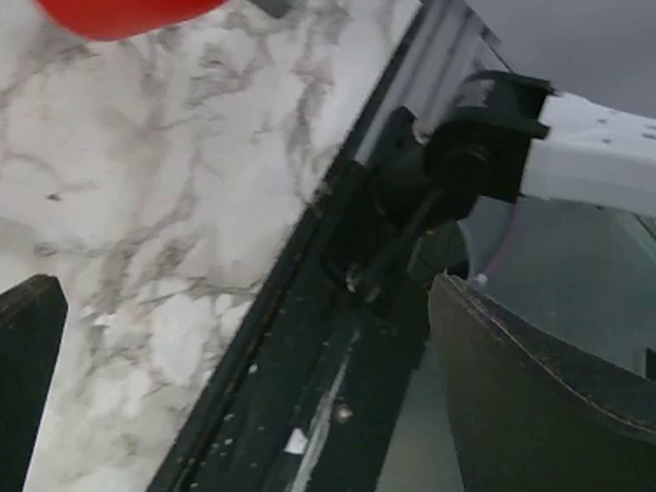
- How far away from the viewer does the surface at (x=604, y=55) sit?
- Roughly 74.7 cm from the viewpoint.
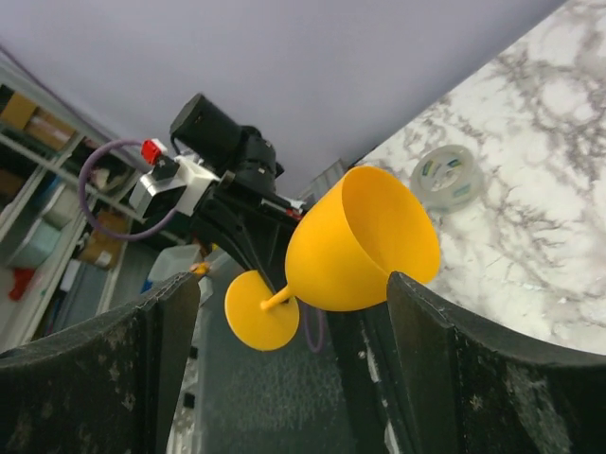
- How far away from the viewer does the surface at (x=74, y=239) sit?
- Roughly 225.2 cm from the viewpoint.
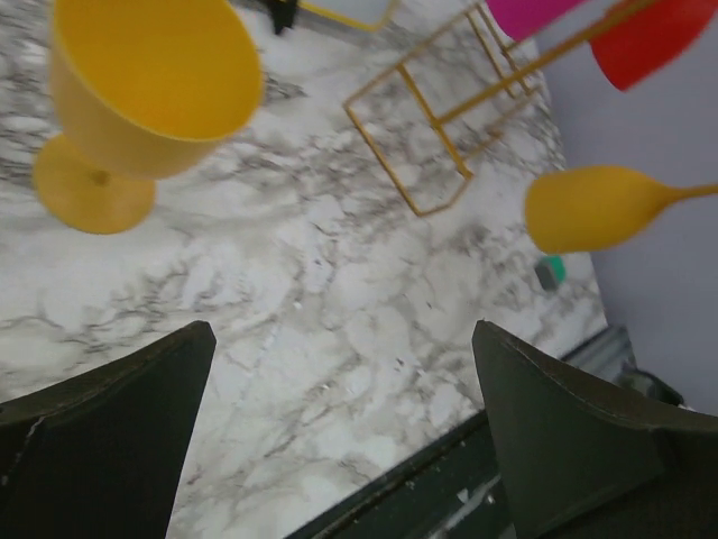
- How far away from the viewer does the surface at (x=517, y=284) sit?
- Roughly 62.4 cm from the viewpoint.
